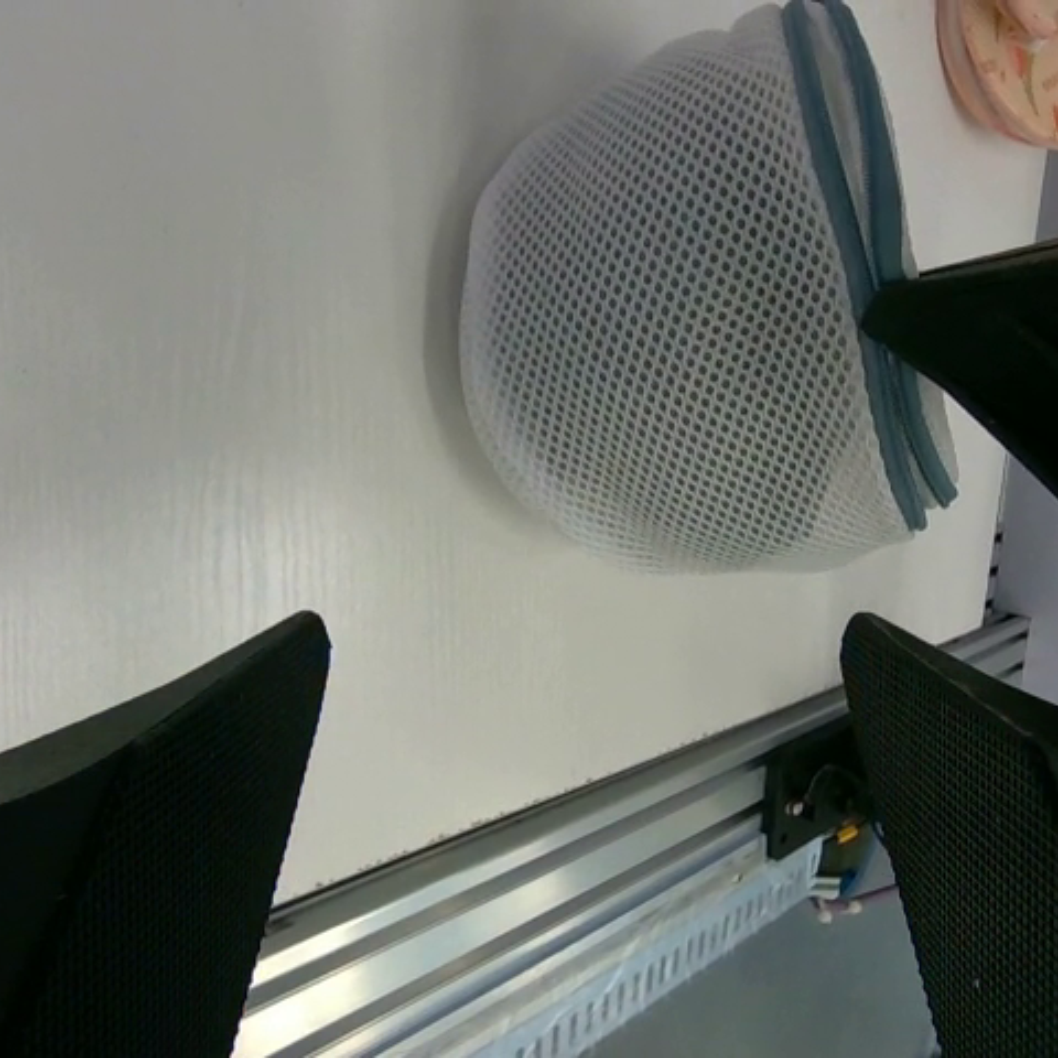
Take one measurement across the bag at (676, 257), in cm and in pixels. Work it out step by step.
True size ≈ 15.7 cm
Edge pixels: (639, 65), (737, 570)
Size in the image = √((737 − 639)² + (570 − 65)²) = 514 px
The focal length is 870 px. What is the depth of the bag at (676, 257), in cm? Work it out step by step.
Distance = focal length × true size / size in the image = 870 × 15.7 / 514 = 26.6 cm
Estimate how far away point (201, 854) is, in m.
0.102
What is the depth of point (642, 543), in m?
0.292
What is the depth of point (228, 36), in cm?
23.5
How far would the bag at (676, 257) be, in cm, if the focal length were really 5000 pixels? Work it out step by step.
Distance = focal length × true size / size in the image = 5000 × 15.7 / 514 = 152.7 cm
